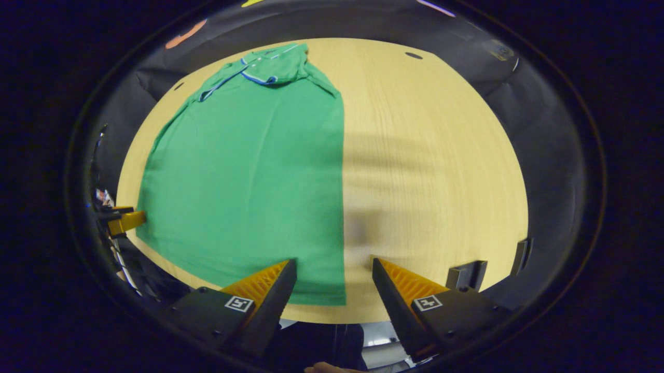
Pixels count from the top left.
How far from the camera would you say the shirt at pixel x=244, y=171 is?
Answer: It's about 6.6 in away.
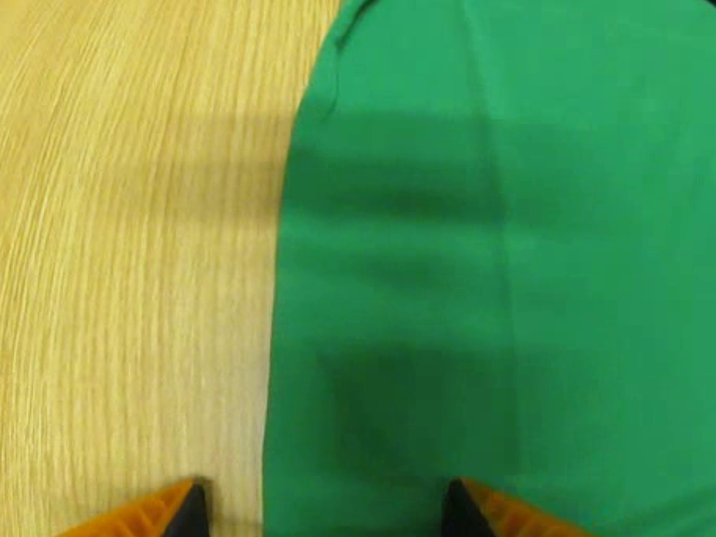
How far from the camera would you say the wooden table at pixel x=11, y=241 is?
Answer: It's about 7.2 in away.
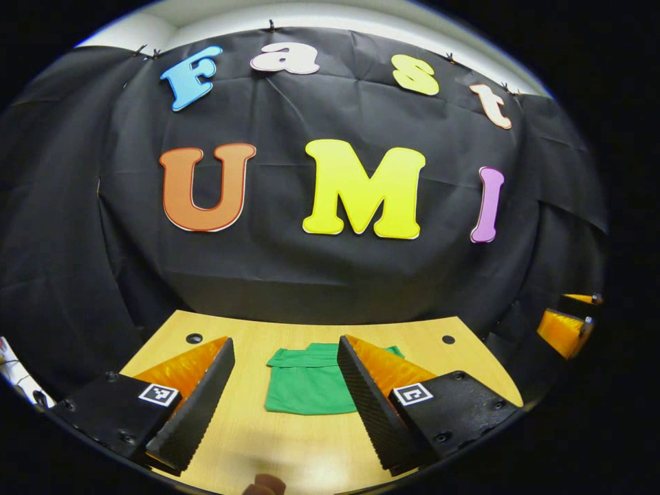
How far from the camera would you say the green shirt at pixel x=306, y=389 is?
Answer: It's about 16.7 in away.
